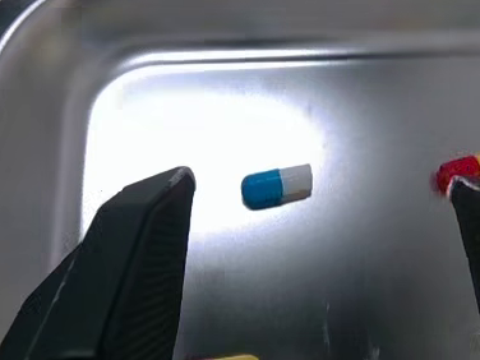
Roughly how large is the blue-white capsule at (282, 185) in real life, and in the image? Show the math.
Real size ≈ 2.0 cm
Edge pixels: (243, 194), (312, 179)
Apparent size = √((312 - 243)² + (194 - 179)²) = 71 px
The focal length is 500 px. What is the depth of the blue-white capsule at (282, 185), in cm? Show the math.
Depth = focal length × real size / apparent size = 500 × 2.0 / 71 = 14.1 cm
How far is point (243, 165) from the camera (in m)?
0.144
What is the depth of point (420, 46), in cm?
16.0
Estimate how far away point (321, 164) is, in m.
0.145
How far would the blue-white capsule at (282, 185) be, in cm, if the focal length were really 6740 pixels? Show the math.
Depth = focal length × real size / apparent size = 6740 × 2.0 / 71 = 189.9 cm
